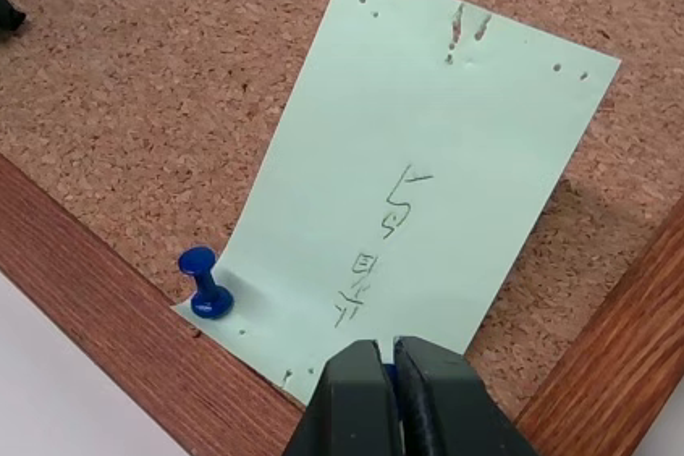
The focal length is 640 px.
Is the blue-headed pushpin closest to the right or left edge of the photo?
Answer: left
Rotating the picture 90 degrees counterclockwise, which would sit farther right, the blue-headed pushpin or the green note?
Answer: the blue-headed pushpin
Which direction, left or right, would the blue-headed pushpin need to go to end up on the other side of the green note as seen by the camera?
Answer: right
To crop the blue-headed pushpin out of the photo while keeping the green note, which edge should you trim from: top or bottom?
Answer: bottom
